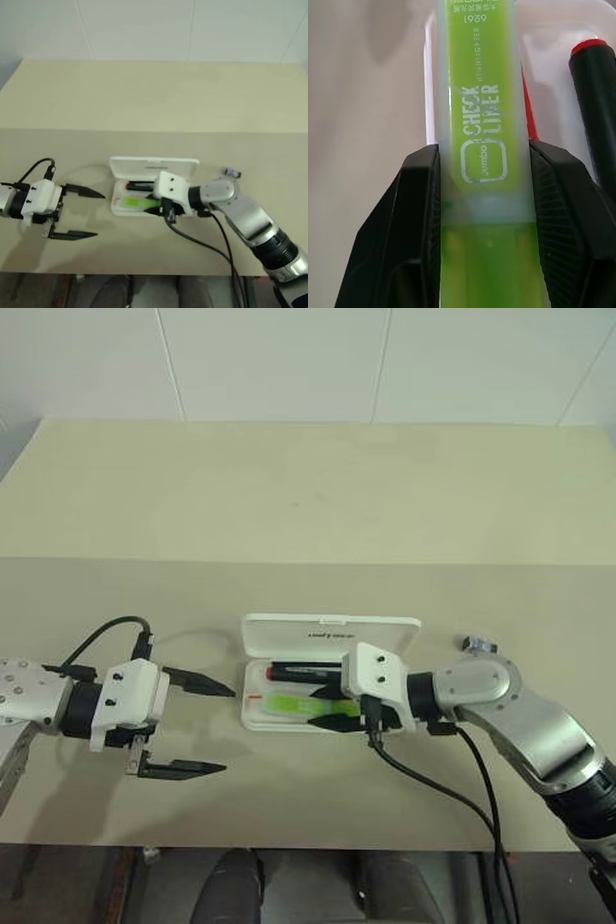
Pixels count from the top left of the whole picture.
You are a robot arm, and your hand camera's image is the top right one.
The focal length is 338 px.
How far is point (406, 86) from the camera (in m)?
0.149
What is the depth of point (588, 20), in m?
0.157
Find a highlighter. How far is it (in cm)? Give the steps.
Position in the image: (478, 82)
Endpoints: (442, 152), (529, 151)
Size in pixels = √((529 − 442)² + (152 − 151)²) = 87 px
Real size ≈ 2.4 cm
Depth = focal length × real size ÷ size in pixels = 338 × 2.4 ÷ 87 = 9.3 cm
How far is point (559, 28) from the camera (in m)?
0.161
